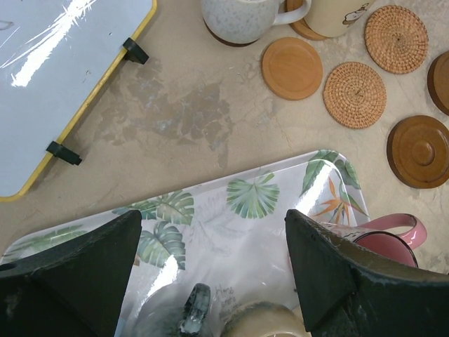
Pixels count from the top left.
State the distance between the gripper fingertips and the speckled off-white ceramic mug at (239, 21). [m] Answer in JSON.
=> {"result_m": 0.254}
Which direction, left or right, aligns the end effector with the pink cup? Answer in JSON.
=> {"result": "right"}
Please report the distance between the lens and the pink cup. [m] Answer in JSON.
=> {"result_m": 0.253}
Compute the distance along the gripper's forward axis from the finger tips to the leaf-patterned tray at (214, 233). [m] Answer in JSON.
=> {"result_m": 0.093}
